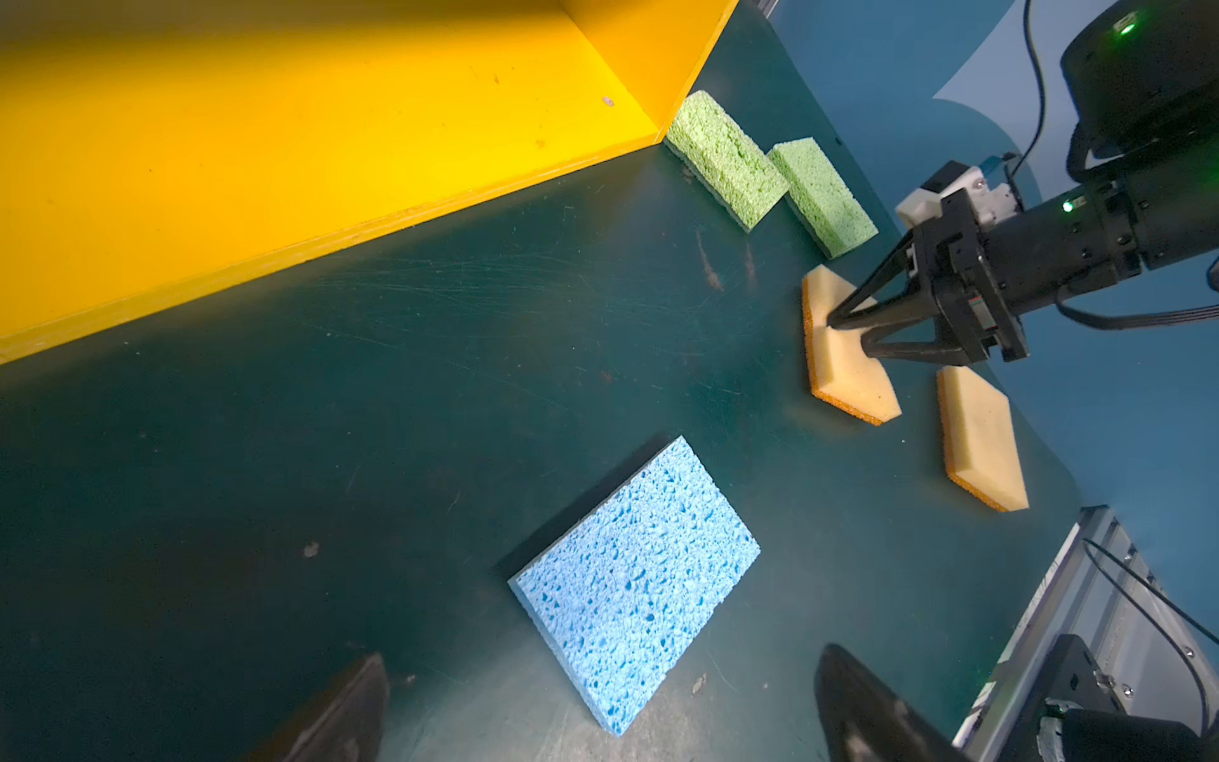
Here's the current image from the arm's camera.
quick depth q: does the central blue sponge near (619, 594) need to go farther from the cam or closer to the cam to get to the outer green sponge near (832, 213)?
farther
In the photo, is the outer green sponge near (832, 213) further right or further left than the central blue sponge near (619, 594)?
right
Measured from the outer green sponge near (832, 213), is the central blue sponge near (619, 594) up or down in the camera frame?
down
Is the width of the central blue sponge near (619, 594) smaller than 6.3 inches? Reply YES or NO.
YES
